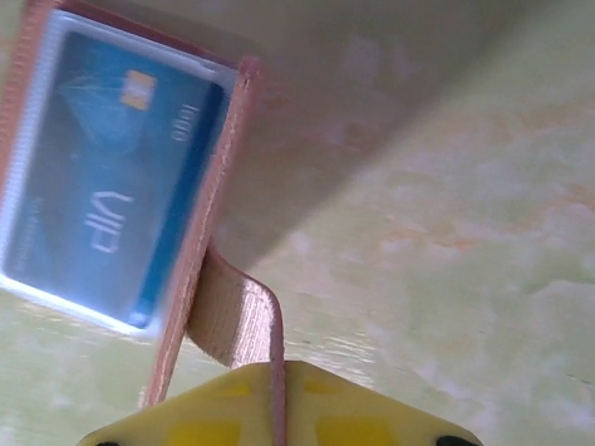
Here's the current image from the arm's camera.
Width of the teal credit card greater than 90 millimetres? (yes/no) no
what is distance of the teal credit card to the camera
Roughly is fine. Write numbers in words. one hundred fifty-five millimetres
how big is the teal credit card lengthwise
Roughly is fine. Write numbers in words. ninety-six millimetres
